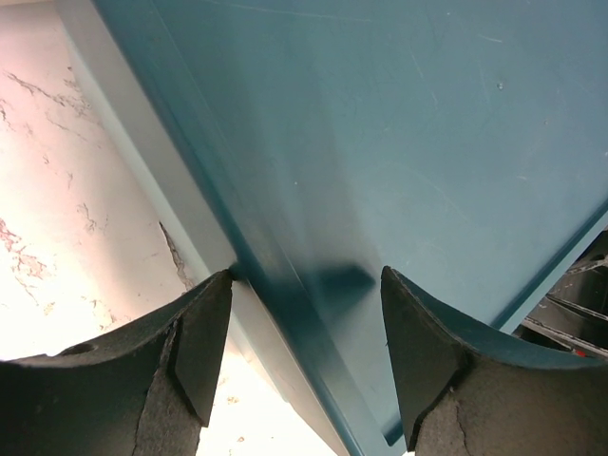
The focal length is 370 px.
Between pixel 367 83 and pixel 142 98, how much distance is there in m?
0.09

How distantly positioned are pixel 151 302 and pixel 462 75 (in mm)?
238

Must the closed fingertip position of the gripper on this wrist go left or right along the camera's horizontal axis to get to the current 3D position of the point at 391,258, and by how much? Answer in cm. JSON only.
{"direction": "right", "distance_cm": 3.7}

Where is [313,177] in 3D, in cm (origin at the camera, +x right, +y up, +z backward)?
(0.2, 2.0, -14.1)

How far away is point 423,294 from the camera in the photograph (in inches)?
4.46

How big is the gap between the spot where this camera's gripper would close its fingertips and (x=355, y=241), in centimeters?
2.5

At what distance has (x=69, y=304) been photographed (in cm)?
23.8

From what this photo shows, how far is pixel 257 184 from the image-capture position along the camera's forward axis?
130mm

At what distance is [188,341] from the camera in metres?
0.10

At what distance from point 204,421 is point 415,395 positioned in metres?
0.06

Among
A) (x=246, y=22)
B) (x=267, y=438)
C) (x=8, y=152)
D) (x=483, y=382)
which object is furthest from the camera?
(x=267, y=438)

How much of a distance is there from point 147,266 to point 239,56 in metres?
0.18

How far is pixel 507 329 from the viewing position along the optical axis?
195 millimetres

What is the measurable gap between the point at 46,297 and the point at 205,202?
180 mm

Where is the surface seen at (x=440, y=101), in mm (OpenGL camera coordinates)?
(60, 59, -171)

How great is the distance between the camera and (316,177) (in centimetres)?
14.1

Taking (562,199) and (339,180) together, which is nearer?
(339,180)

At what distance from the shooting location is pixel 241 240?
0.401 feet

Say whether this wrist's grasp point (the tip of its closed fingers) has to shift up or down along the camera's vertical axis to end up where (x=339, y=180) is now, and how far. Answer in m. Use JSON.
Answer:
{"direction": "up", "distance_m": 0.038}

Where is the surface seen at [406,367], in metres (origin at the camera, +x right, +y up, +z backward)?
(0.029, -0.041, -0.111)

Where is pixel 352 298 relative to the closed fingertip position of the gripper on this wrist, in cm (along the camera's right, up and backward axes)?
(1.9, -0.9, -0.1)

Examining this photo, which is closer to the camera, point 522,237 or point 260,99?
point 260,99

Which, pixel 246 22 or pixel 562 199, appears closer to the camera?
pixel 246 22

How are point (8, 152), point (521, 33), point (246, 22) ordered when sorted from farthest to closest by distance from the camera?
point (8, 152) → point (521, 33) → point (246, 22)

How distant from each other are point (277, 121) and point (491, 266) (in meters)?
0.14

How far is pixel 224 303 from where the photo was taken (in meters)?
0.14

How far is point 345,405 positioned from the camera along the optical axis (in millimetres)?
146
